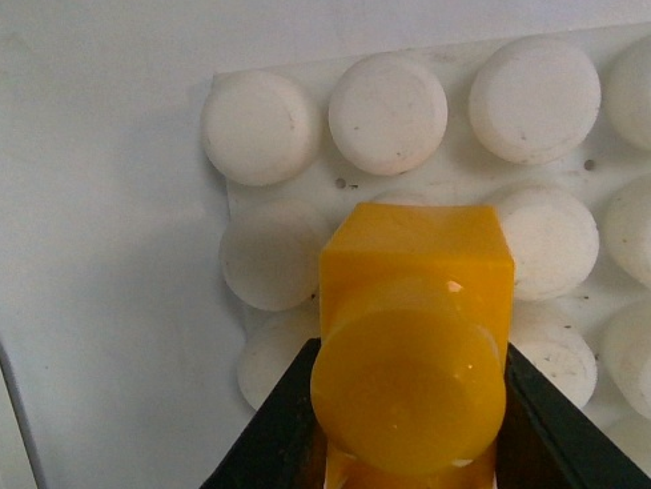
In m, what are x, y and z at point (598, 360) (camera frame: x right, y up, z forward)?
(0.068, -0.029, 0.127)

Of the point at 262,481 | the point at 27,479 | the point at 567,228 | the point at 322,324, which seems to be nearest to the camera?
the point at 262,481

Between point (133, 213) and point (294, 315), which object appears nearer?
point (294, 315)

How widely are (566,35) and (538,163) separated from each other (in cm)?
3.5

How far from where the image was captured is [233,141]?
4.78 inches

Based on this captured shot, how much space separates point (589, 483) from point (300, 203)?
0.290ft

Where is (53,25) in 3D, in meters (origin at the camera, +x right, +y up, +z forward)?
(-0.076, 0.061, 0.154)

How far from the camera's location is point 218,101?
120 mm

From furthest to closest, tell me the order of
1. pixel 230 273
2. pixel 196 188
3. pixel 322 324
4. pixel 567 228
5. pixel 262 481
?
pixel 196 188, pixel 230 273, pixel 567 228, pixel 322 324, pixel 262 481

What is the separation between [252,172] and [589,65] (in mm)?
74

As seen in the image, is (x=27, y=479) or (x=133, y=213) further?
(x=27, y=479)

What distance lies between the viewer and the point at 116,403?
0.183m

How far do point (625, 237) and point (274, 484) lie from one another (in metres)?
0.090

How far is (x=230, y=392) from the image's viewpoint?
17.1 centimetres

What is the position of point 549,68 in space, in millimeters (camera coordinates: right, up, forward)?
(44, 35, 103)

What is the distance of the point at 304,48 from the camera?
13.7 cm

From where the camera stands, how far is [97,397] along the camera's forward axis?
0.605 ft

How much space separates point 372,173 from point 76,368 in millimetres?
129

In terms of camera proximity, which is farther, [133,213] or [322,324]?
[133,213]

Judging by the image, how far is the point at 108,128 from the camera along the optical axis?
0.157m

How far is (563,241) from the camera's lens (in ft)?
0.360

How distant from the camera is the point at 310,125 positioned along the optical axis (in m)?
0.121
